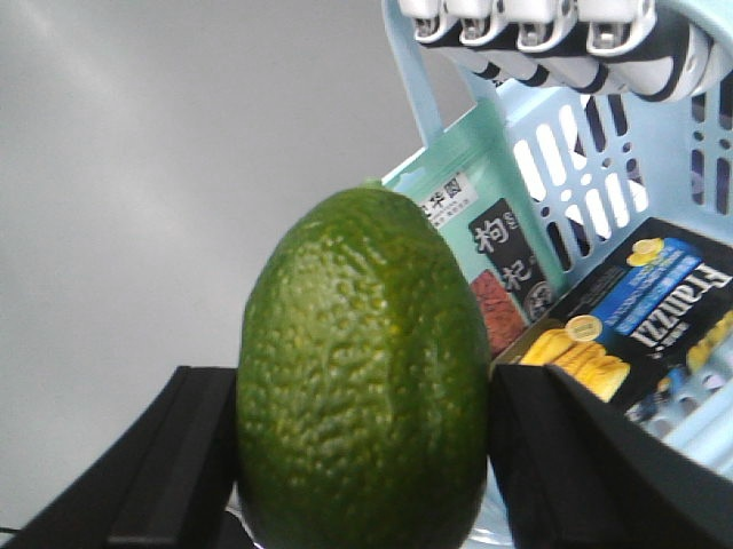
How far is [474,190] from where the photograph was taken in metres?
0.38

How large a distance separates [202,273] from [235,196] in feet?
0.70

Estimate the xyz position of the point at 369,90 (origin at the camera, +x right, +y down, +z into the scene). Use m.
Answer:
(0.015, -0.426, 1.439)

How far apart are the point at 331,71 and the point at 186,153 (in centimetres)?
43.6

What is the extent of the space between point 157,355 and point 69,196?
55.9cm

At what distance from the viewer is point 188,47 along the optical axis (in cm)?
166.7

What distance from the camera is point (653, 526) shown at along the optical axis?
7.3cm

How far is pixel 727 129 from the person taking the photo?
0.37 metres

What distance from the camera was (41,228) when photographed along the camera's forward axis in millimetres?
1427

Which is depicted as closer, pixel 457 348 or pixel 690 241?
pixel 457 348

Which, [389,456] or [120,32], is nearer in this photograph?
[389,456]

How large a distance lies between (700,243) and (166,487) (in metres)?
0.42

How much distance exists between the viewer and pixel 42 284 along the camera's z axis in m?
1.34

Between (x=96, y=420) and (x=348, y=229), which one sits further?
(x=96, y=420)

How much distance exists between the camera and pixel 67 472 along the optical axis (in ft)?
3.61

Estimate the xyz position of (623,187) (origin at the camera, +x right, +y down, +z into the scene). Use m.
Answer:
(0.199, -0.055, 0.437)

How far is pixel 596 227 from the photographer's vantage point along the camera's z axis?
45.1cm
